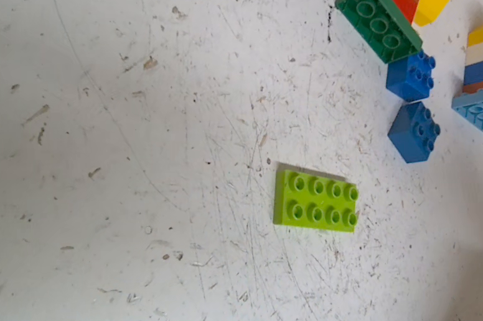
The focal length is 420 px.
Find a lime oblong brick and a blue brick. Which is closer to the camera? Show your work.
Lime oblong brick: at (314, 202), depth ≈ 26.3 cm
Blue brick: at (414, 131), depth ≈ 31.2 cm
Depths: 26.3 < 31.2
Closer: lime oblong brick
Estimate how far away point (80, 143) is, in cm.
18.8
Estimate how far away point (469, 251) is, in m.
0.395
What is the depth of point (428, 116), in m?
0.323
